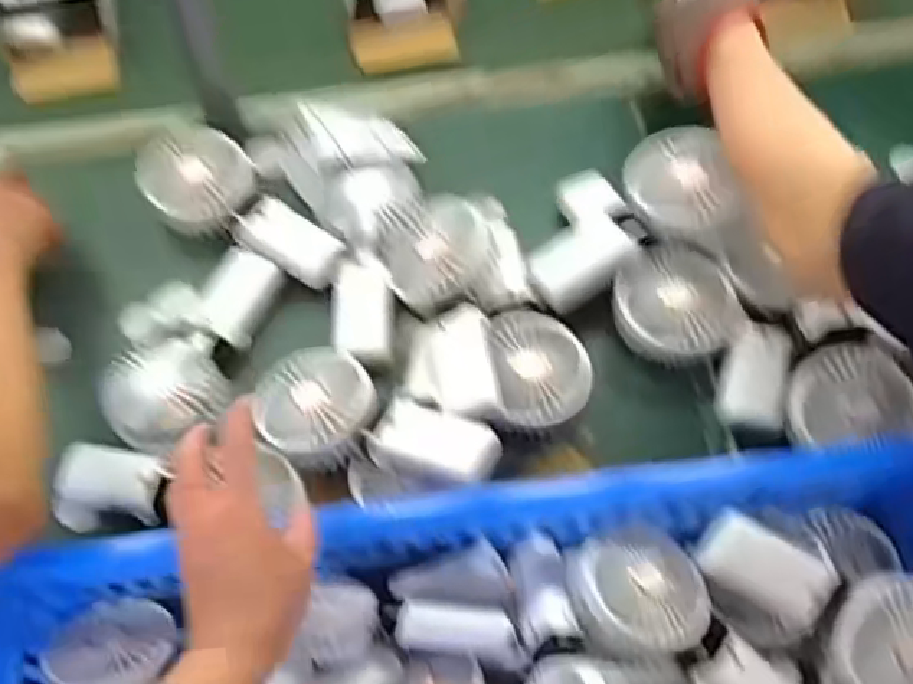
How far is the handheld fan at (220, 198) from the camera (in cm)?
69.5
